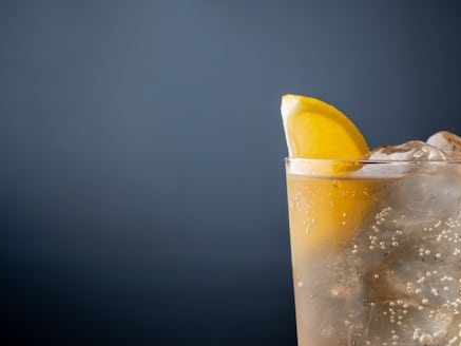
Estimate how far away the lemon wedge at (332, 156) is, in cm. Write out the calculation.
Edges: (309, 96), (321, 248)
Real span ~ 5.8 cm
Span in the image = sqrt((321 - 309)**2 + (248 - 96)**2) = 152 px
Focal length ~ 2340 px
Distance = focal length * real span / span in the image = 2340 * 5.8 / 152 = 89.3 cm
